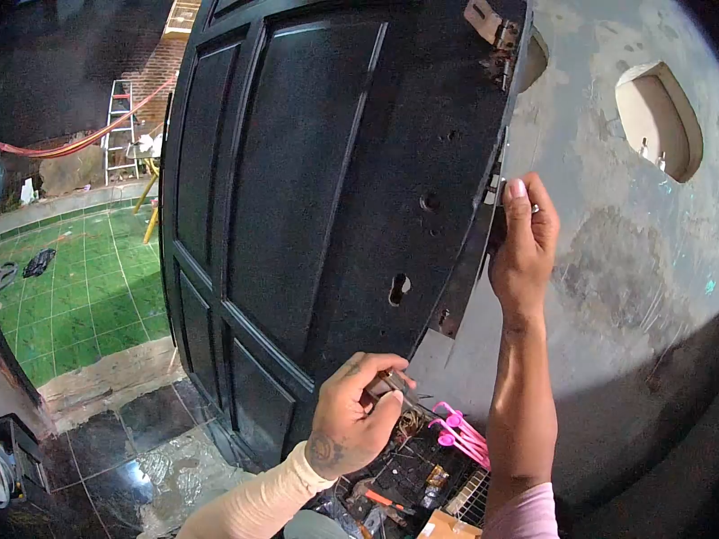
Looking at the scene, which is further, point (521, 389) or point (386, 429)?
point (521, 389)

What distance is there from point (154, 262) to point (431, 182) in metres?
2.17

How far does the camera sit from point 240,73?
356 mm

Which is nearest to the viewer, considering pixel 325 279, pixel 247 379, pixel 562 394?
pixel 325 279

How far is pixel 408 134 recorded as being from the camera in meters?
0.23

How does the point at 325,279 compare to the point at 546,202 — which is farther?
the point at 325,279

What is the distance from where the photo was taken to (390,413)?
0.709ft

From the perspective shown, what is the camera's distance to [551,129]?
2.166 feet

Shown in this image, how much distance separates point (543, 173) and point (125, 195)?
344.3 centimetres

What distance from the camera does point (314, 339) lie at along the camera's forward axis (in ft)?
1.27

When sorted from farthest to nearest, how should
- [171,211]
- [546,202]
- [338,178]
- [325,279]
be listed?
[171,211] → [325,279] → [338,178] → [546,202]

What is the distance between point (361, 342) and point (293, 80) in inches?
13.81

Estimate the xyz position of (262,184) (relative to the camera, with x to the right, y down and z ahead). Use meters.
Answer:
(-0.144, -0.127, 0.381)

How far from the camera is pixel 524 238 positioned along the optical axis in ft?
0.63

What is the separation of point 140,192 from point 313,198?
3.02m

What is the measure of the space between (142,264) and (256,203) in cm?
187.3

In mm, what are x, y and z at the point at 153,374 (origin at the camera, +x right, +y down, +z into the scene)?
(-918, 471, 921)

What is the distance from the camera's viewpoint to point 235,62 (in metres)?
0.36

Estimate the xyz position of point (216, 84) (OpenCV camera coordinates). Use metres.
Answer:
(-0.278, -0.370, 0.404)

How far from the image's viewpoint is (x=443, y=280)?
0.25m

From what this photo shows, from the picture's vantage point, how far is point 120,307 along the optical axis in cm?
117.1

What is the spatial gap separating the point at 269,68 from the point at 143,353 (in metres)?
1.30

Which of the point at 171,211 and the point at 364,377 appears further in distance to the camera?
the point at 171,211
